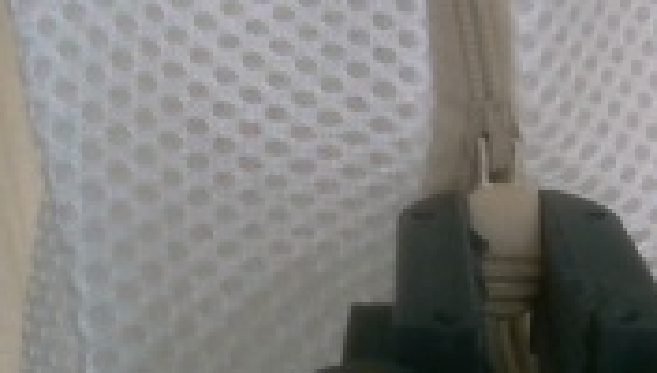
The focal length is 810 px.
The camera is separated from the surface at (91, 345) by 0.096 m.
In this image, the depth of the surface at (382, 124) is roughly 0.099 m.
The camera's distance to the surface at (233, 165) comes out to 0.099 m.
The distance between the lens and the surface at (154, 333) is 0.096 m.
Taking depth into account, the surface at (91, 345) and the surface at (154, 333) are 0.007 m apart.
